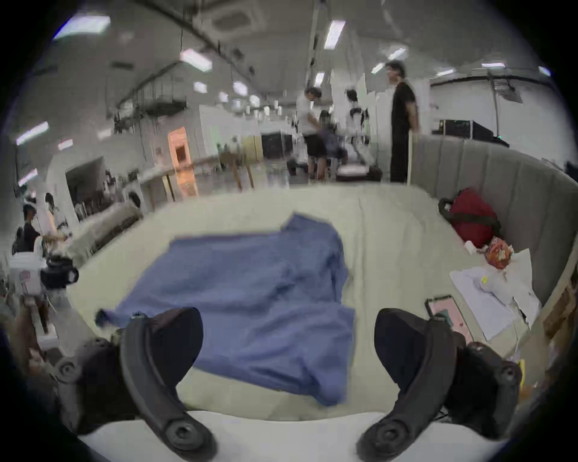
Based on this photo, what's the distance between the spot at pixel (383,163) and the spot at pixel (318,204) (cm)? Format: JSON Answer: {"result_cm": 337.0}
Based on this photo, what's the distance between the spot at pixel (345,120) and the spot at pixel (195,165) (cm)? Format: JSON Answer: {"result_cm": 216.4}
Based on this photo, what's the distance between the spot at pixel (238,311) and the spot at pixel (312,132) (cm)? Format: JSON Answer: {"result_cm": 270.8}
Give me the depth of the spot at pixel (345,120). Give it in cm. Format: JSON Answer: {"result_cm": 208.4}
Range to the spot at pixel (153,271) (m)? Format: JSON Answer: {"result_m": 0.443}
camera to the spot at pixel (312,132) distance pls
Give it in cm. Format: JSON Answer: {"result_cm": 236.0}
